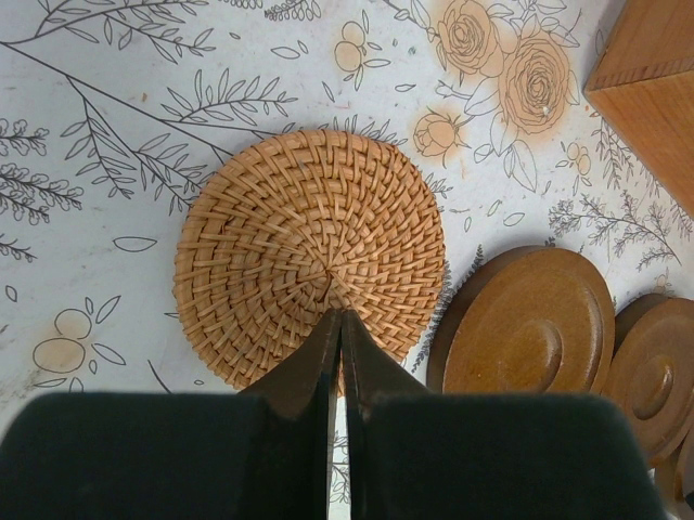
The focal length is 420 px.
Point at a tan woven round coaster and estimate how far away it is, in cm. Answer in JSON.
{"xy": [317, 221], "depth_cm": 14.0}
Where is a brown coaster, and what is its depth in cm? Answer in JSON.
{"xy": [528, 325], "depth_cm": 19.2}
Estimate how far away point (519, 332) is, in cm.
19.1
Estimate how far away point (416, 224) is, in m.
0.15
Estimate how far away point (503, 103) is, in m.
0.17
